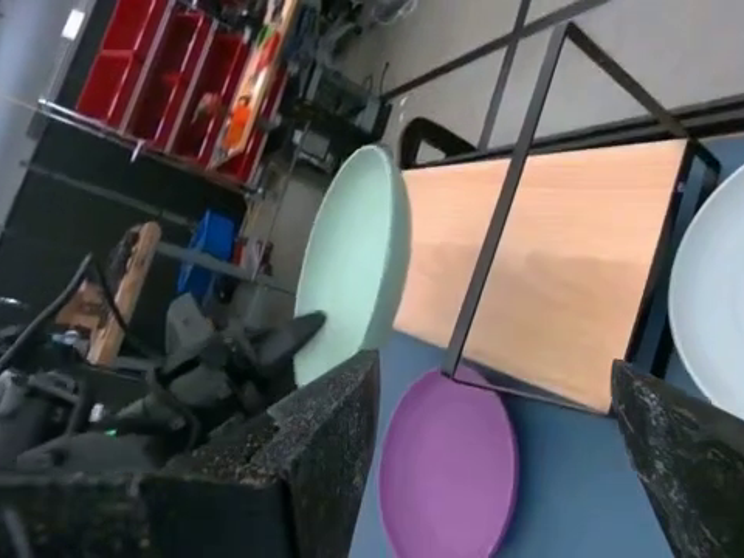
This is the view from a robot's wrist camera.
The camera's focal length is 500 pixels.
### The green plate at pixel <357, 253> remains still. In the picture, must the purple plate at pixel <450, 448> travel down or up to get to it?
up

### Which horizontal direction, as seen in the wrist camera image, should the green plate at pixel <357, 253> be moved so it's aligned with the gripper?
right

